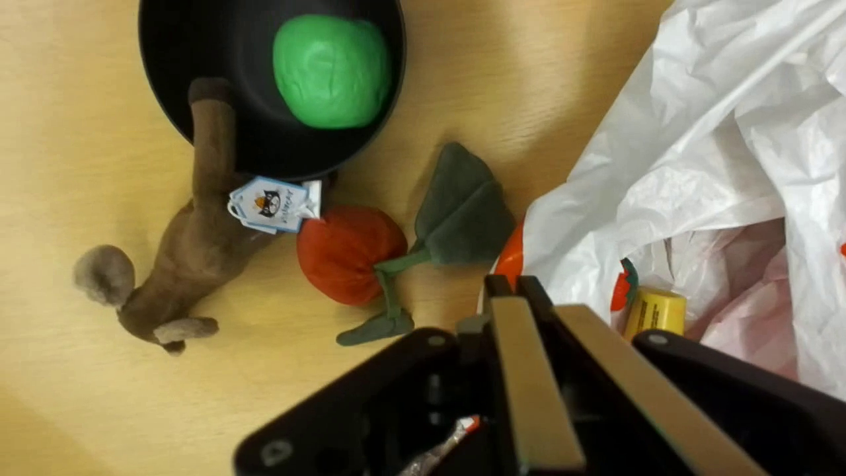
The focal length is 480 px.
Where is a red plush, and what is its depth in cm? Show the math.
Location: (350, 255)
Edges: (322, 292), (373, 207)
Size in pixels = sqrt((373 - 322)**2 + (292 - 207)**2) = 99 px
Actual size ~ 7.4 cm
Distance = focal length * actual size / size in pixels = 480 * 7.4 / 99 = 35.9 cm
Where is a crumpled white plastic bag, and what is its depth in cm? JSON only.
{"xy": [595, 219], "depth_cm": 27.7}
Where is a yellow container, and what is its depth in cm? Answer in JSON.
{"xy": [657, 310], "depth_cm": 37.9}
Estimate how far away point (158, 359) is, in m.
0.448
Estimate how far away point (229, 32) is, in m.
0.365
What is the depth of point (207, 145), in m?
0.310
